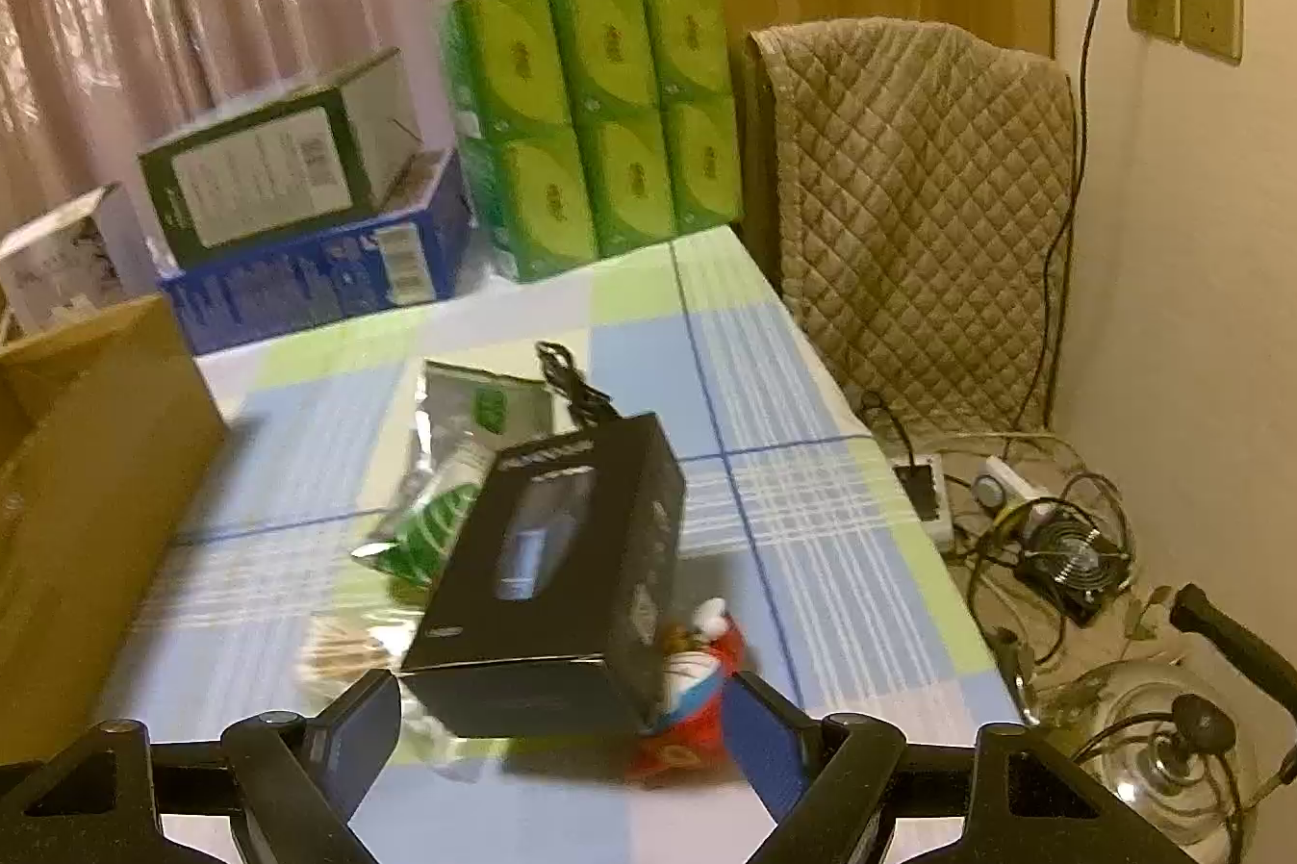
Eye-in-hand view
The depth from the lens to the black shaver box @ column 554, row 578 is 10 inches.
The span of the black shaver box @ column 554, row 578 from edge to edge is 3 inches.
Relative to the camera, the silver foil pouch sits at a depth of 15 inches.
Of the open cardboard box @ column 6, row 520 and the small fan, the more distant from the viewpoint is the small fan.
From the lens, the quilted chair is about 27 inches away.
